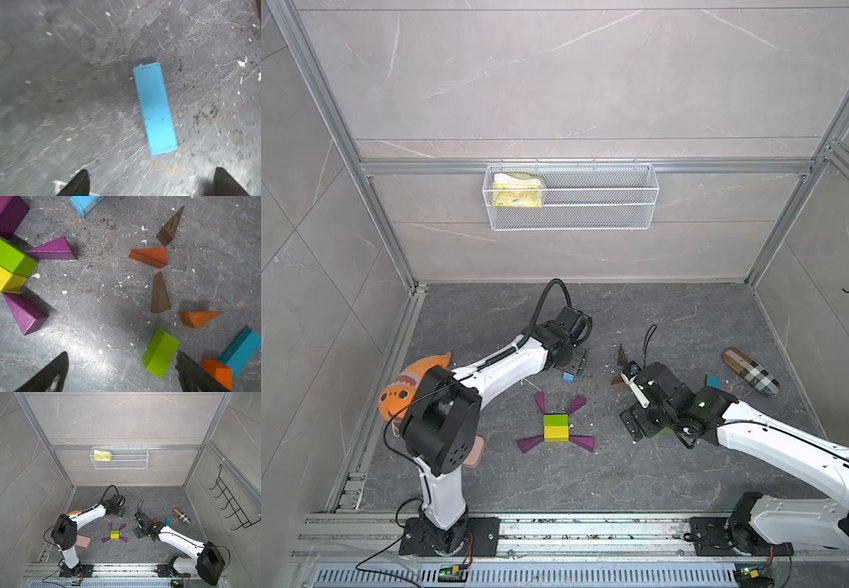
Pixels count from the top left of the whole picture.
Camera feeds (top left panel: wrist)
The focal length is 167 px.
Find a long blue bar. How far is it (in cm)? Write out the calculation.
Pixel: (154, 109)
Opposite edges: (141, 111), (169, 106)
Size in pixels = sqrt((169 - 141)^2 + (111 - 106)^2) = 28 px
Real size ≈ 2.9 cm
Depth = focal length * real size / size in pixels = 167 * 2.9 / 28 = 17.3 cm
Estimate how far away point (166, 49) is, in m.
0.187
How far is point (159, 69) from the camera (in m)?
0.172
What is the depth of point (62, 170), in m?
0.186
